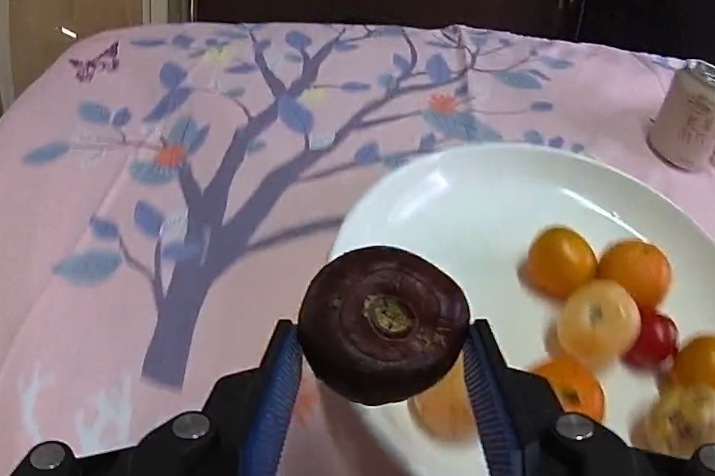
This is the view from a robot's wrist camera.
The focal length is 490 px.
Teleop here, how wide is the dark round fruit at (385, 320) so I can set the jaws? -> Probably around 4.0 cm.
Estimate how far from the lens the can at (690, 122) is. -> Around 36.3 cm.
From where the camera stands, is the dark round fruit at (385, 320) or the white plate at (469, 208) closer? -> The dark round fruit.
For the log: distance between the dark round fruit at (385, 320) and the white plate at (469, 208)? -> It's about 19.9 cm.
